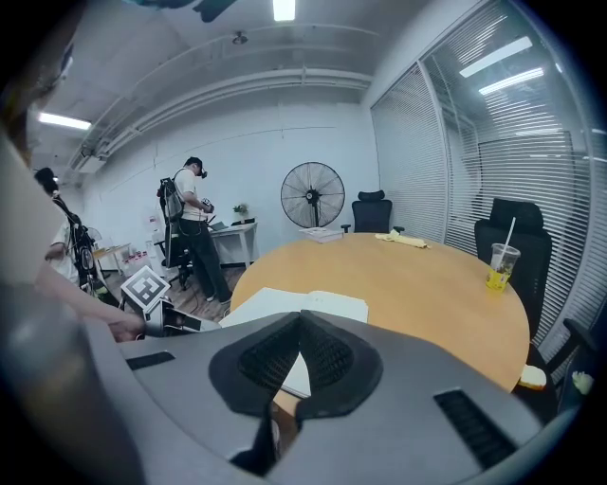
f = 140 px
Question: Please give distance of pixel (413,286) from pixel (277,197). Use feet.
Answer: They're about 6.7 feet apart.

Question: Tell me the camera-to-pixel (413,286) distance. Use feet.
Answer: Maybe 1.1 feet.

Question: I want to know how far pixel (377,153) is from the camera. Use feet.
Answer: The camera is 5.8 feet from pixel (377,153).

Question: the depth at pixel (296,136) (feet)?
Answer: Around 6.2 feet.

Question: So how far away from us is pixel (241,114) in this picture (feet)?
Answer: It's 5.7 feet away.

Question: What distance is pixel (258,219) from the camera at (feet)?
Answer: Roughly 7.1 feet.

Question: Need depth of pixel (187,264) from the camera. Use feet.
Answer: Somewhere near 6.1 feet.

